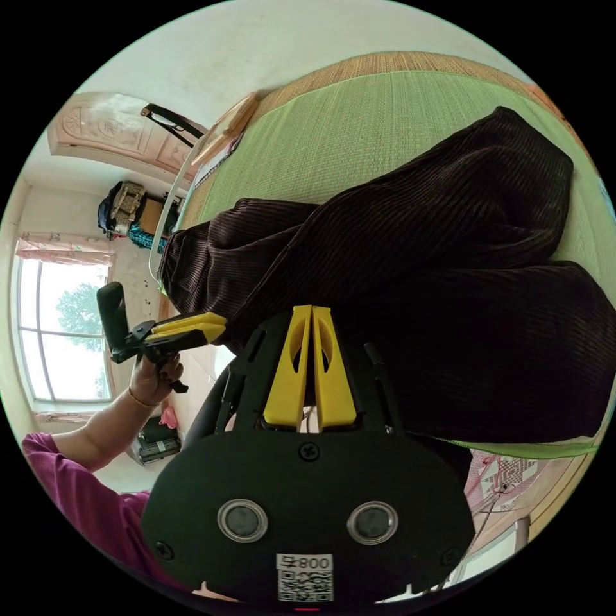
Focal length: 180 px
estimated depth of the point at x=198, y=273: 47 cm.
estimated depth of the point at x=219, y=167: 63 cm.
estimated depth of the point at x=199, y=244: 49 cm.
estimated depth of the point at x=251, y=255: 30 cm.
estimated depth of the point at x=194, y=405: 210 cm.
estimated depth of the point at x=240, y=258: 30 cm.
